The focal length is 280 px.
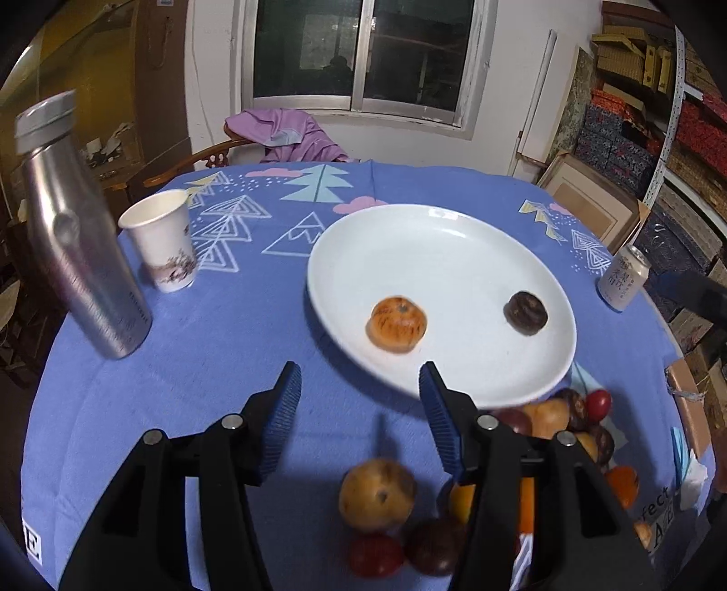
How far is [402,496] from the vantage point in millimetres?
119

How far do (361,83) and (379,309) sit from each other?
1.325 m

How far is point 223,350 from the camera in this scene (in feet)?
0.655

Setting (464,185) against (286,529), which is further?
(464,185)

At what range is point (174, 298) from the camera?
0.754ft

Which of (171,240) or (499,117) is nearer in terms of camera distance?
(171,240)

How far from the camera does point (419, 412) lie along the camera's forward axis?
0.596 feet

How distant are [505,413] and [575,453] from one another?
3.39 inches

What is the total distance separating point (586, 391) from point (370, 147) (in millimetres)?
1295

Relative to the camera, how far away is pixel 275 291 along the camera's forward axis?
250 millimetres

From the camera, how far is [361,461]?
155mm

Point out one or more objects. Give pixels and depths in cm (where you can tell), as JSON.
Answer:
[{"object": "orange fruit", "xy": [396, 323], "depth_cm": 18.8}, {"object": "paper cup", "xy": [163, 241], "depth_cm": 19.6}, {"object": "drink can", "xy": [622, 282]}, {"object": "dark brown fruit", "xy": [525, 313], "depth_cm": 22.0}, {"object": "white plate", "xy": [431, 246], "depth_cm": 30.9}, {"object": "silver bottle", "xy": [77, 237]}]

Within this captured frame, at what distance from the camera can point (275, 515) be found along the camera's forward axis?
123 millimetres

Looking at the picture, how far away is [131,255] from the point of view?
0.268 m

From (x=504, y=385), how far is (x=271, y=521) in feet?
0.618

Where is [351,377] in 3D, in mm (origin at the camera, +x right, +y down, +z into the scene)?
(-5, 56, 197)

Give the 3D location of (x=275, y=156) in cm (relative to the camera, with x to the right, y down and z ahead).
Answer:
(-30.9, -52.5, 90.0)

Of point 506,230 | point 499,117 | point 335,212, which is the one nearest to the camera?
point 335,212
